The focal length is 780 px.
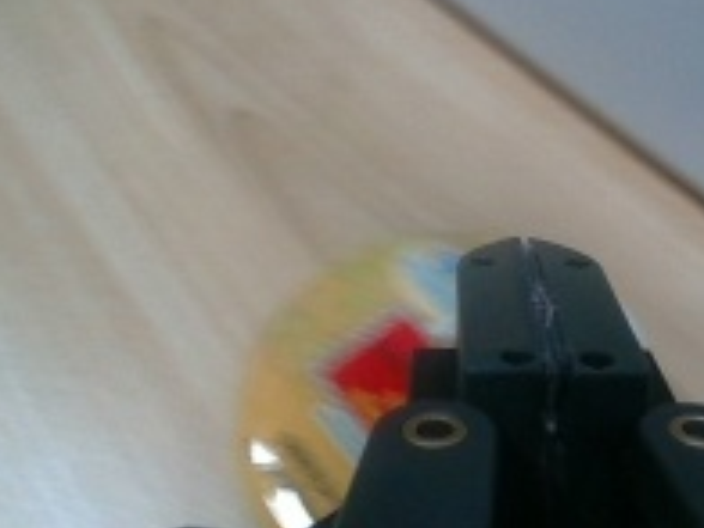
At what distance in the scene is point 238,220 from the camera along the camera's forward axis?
185 mm

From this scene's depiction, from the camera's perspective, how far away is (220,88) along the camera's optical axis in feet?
0.693

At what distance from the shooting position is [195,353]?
166mm

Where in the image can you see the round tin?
(325, 396)

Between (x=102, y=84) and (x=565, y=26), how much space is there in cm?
12.2

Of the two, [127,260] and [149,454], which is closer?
[149,454]

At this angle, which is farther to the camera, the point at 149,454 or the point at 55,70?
the point at 55,70

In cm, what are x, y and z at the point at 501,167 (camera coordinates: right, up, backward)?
(3.6, 2.3, -18.4)

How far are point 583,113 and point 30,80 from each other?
0.148 meters

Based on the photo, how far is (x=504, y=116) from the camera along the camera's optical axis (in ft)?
0.632

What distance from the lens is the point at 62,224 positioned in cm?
19.1

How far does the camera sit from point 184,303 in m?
0.174

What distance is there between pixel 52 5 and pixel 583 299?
20.4 cm

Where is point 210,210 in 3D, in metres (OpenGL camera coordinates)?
(-0.032, 0.013, -0.188)

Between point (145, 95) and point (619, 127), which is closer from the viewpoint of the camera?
point (619, 127)

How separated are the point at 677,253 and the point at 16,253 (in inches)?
5.85

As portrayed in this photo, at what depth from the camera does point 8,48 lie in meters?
0.231

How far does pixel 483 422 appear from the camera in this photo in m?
0.074
